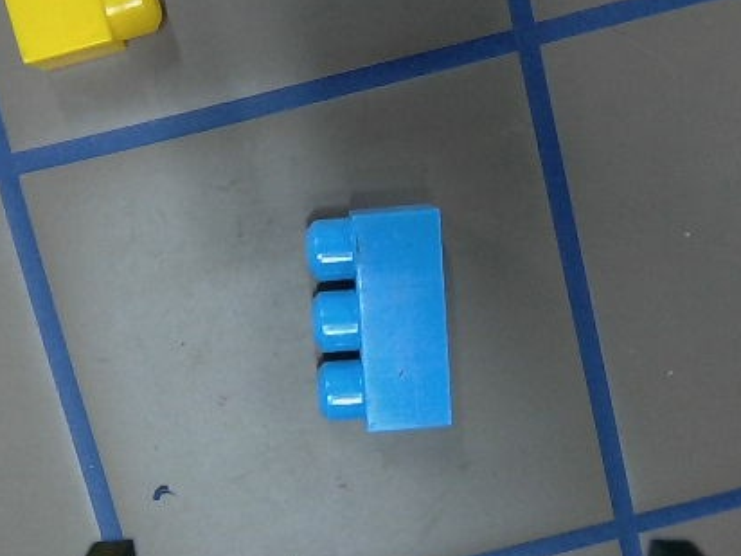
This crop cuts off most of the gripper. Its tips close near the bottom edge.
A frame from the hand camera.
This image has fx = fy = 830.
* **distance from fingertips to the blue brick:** 20 centimetres
